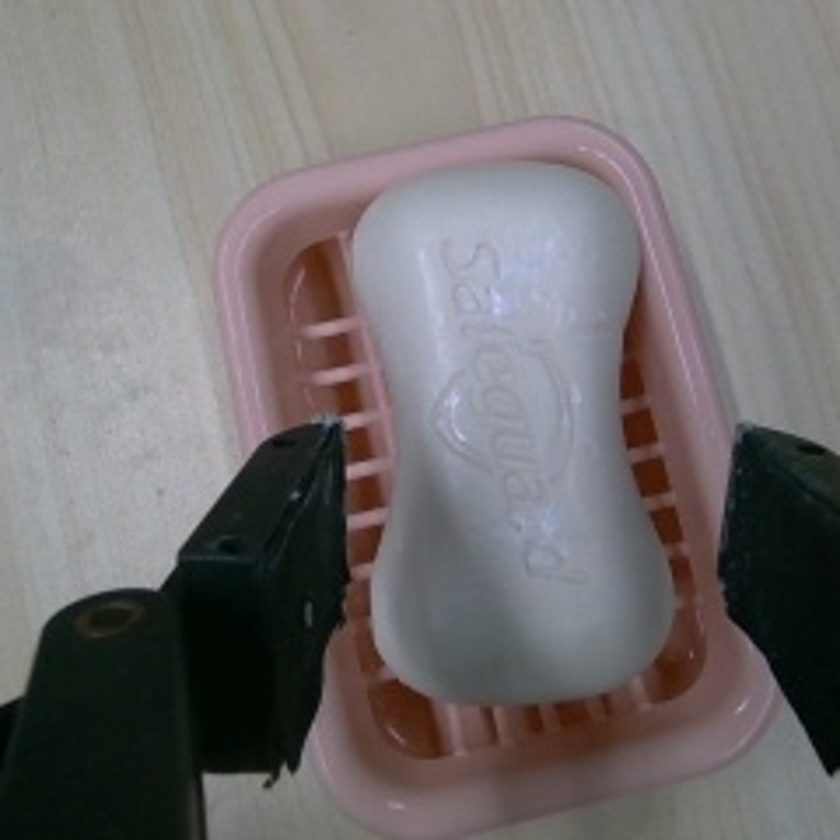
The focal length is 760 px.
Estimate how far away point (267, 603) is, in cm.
6.9
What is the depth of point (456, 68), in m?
0.17
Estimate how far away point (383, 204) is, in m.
0.13
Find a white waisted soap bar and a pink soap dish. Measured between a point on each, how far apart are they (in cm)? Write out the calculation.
White waisted soap bar: pixel (519, 568), depth ≈ 11.2 cm
Pink soap dish: pixel (432, 768), depth ≈ 12.7 cm
Gap in the image plane ≈ 3.9 cm
Depth gap = 12.7 - 11.2 = 1.5 cm
Straight-line distance = sqrt(gap in the image plane^2 + depth gap^2) = sqrt(3.9^2 + 1.5^2) = 4.2 cm
